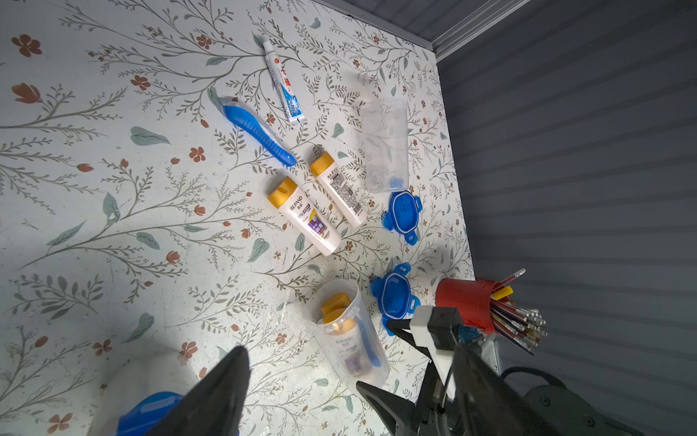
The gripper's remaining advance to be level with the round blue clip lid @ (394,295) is 28.5 cm.
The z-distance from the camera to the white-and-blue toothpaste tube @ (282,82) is 33.8 cm.
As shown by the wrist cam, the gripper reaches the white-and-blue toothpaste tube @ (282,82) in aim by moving up.
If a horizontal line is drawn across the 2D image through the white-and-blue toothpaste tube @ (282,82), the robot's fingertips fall below it.
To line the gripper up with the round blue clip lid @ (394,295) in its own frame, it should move 8.9 cm to the right and 24.0 cm down.
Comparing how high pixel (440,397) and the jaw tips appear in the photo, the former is lower.
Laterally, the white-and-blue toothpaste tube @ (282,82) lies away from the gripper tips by 9.0 cm to the left.
